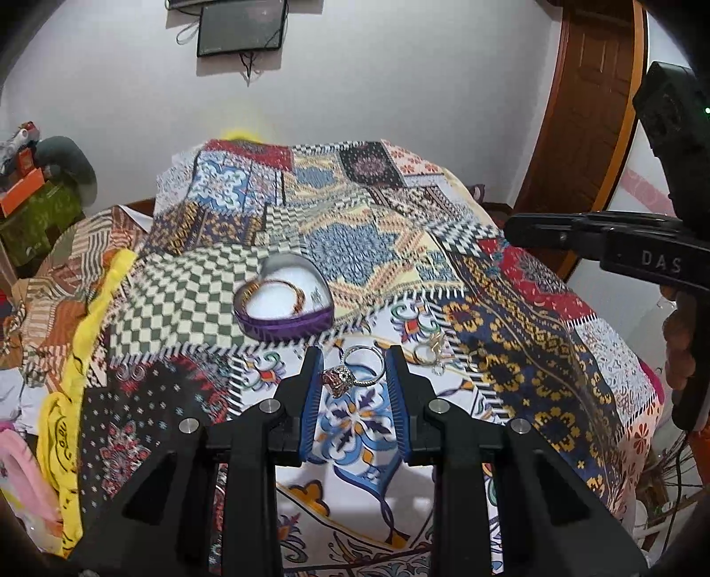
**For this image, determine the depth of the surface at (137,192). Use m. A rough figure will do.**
Looking through the camera, the surface at (137,192) is about 1.09 m away.

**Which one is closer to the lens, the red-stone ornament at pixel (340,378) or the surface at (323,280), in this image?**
Depth-wise, of the red-stone ornament at pixel (340,378) and the surface at (323,280), the nearer is the red-stone ornament at pixel (340,378).

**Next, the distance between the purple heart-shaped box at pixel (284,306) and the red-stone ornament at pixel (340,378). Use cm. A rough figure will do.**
The distance of the purple heart-shaped box at pixel (284,306) from the red-stone ornament at pixel (340,378) is about 9 cm.

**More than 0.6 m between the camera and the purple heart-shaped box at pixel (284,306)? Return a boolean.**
False

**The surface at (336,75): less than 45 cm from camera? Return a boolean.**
False

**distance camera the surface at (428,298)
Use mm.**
The surface at (428,298) appears at a camera distance of 264 mm.

